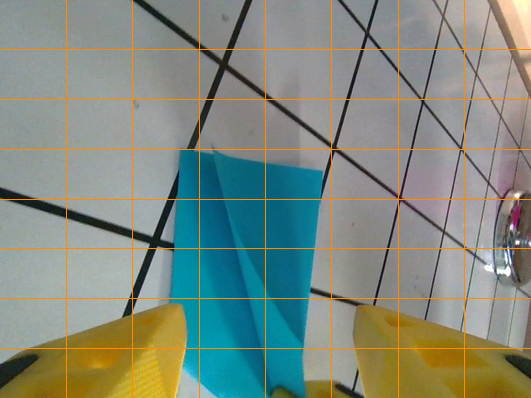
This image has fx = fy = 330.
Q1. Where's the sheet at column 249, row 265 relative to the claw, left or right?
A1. Left.

